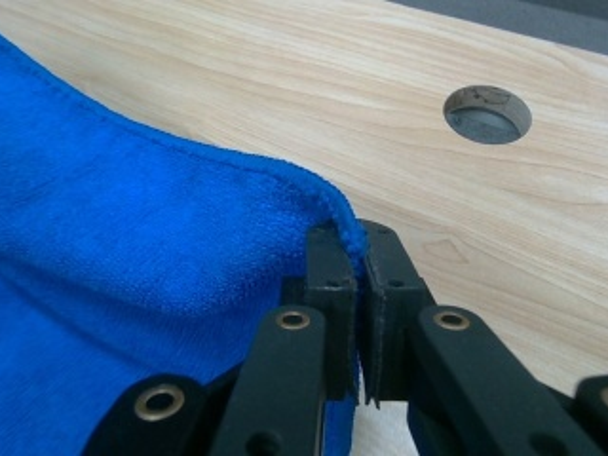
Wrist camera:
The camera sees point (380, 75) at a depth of 27 cm.
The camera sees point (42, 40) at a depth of 32 cm.
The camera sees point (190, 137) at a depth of 25 cm.
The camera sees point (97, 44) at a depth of 31 cm.
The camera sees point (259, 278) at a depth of 13 cm.
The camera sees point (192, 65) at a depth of 29 cm.
